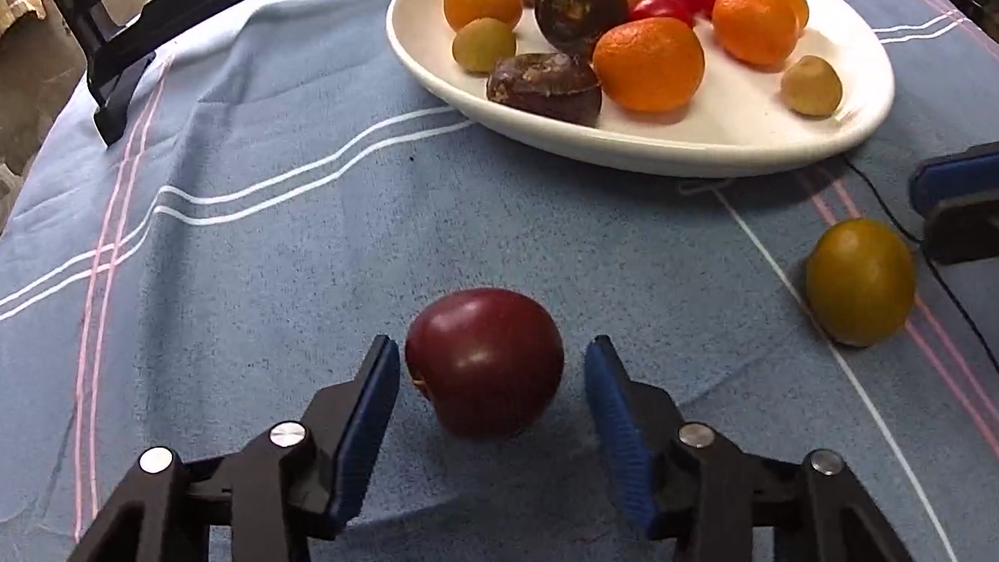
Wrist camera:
Question: Does the dark red round plum measure wider than 65 millimetres across? Yes or no?
Answer: no

Question: Which one is more in the foreground, the white oval ceramic plate or the round yellow-green fruit?
Answer: round yellow-green fruit

Question: What's the camera's distance to the dark red round plum (mm)? Digits only.
Answer: 96

Question: Guess how far the blue striped tablecloth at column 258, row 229 is from the lens. Measure in mm. Digits only.
Answer: 172

Question: How far apart are the round yellow-green fruit at column 858, row 281 and the blue striped tablecloth in real space, point to point (mm)? Digits only.
Answer: 213

Question: Distance from the dark red round plum at column 486, row 358 to the white oval ceramic plate at column 863, row 78 (mm)? Digits only.
Answer: 212

